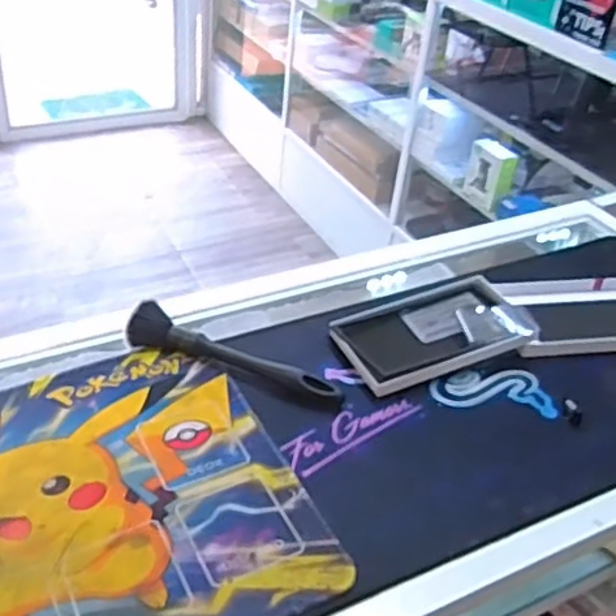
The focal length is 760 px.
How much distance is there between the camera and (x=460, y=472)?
649 millimetres

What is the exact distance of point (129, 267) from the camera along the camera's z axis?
2545mm

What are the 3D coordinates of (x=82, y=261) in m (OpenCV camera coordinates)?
(-0.775, -0.162, 2.564)

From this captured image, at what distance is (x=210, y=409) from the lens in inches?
26.36

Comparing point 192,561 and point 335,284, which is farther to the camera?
point 335,284

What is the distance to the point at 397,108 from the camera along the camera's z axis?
222.1 cm

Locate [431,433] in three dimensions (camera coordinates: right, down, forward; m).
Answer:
(0.106, 0.107, 0.680)

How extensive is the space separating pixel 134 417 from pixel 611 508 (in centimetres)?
39.3

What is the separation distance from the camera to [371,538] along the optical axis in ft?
1.931

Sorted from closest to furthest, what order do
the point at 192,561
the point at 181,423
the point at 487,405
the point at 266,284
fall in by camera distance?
the point at 192,561
the point at 181,423
the point at 487,405
the point at 266,284

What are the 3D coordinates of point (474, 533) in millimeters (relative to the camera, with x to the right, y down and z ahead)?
(124, 168, 598)

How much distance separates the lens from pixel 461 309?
77.7 centimetres

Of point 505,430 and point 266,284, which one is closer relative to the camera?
point 505,430

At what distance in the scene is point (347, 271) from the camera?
2.994 ft

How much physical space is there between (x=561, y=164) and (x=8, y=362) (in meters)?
1.628

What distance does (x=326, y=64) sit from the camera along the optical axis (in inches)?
101.27

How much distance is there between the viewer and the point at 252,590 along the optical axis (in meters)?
0.541

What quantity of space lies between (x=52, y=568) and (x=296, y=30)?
2332mm

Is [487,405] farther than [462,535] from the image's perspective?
Yes

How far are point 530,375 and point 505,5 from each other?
124.5 cm

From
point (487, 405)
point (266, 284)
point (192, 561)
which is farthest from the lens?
point (266, 284)

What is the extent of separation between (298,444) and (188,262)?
6.466 feet

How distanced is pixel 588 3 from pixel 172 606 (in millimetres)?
1454
